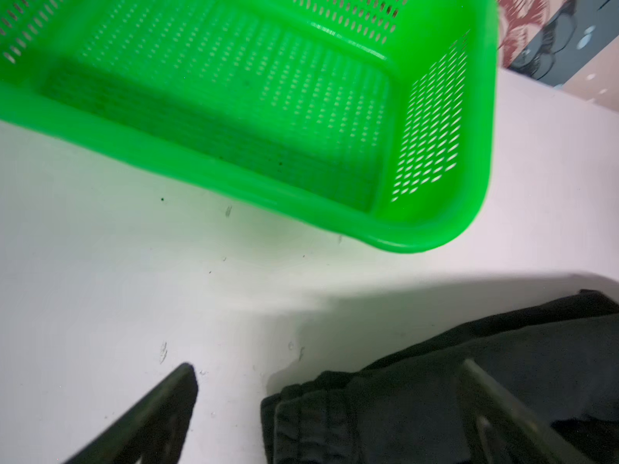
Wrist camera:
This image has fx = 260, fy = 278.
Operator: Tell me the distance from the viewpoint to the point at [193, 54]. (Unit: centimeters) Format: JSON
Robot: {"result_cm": 25.3}
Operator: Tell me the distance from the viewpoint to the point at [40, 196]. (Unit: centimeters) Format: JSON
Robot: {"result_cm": 20.8}
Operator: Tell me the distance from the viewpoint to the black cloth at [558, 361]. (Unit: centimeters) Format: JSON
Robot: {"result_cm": 17.6}
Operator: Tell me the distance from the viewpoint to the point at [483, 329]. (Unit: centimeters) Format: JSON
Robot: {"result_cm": 22.5}
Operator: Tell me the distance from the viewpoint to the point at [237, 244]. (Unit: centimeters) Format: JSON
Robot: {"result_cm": 22.1}
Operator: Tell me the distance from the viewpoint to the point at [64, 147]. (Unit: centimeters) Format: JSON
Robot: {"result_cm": 21.9}
